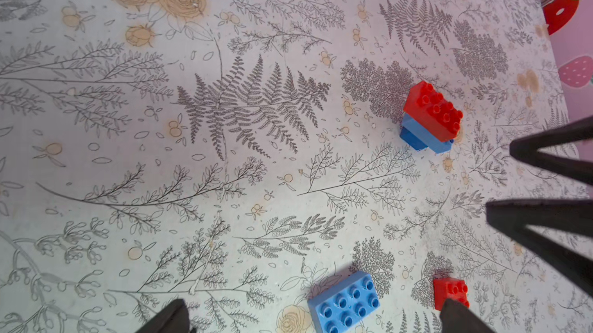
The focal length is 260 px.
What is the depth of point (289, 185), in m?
0.259
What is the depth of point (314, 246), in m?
0.257
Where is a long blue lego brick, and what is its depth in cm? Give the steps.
Location: (338, 308)
Endpoints: (314, 324), (375, 288)
Apparent size = √((375 - 314)² + (324 - 288)²) = 71 px
Real size ≈ 6.4 cm
Depth = focal length · real size / apparent size = 260 · 6.4 / 71 = 23.4 cm
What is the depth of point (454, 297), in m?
0.297
